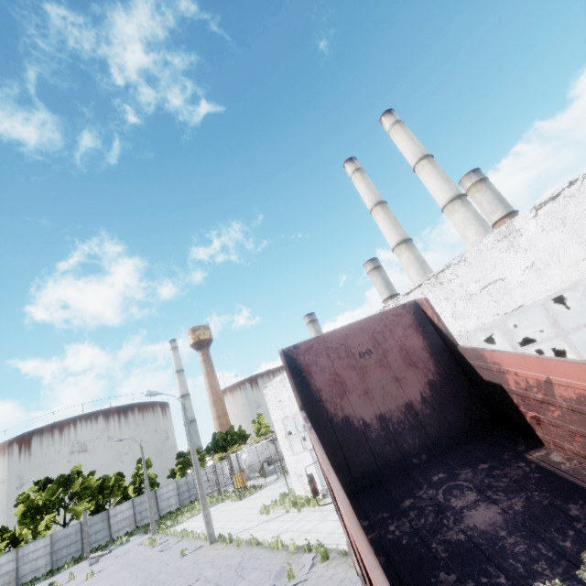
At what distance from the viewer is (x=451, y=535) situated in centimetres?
329

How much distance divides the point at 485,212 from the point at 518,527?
269ft

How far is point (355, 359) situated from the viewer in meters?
5.54

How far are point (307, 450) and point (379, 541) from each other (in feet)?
57.8

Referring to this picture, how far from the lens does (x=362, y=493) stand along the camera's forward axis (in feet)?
14.6

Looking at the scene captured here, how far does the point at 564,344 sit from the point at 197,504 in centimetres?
4416

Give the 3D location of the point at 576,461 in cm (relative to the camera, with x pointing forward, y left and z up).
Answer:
(367, -355, -211)

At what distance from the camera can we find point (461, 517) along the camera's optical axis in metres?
3.47

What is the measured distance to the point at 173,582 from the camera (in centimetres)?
1448

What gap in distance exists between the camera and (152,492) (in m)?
41.9

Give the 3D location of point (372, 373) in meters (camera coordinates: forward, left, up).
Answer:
(5.41, -1.46, -1.48)

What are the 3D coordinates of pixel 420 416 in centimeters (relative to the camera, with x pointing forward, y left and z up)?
(504, -220, -212)

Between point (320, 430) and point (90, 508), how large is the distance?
5043 cm

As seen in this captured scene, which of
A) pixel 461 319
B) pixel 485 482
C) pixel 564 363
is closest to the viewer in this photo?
pixel 564 363

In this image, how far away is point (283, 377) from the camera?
21.2 meters

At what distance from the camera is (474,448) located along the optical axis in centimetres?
457

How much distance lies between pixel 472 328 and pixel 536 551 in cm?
996

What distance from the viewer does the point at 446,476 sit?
4.19 m

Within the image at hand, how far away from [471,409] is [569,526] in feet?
7.08

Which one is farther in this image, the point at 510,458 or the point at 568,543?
the point at 510,458

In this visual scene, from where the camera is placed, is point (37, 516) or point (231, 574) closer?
point (231, 574)

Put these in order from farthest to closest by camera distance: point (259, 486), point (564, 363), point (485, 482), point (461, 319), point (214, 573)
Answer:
point (259, 486) → point (214, 573) → point (461, 319) → point (485, 482) → point (564, 363)

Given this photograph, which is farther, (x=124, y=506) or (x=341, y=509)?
(x=124, y=506)
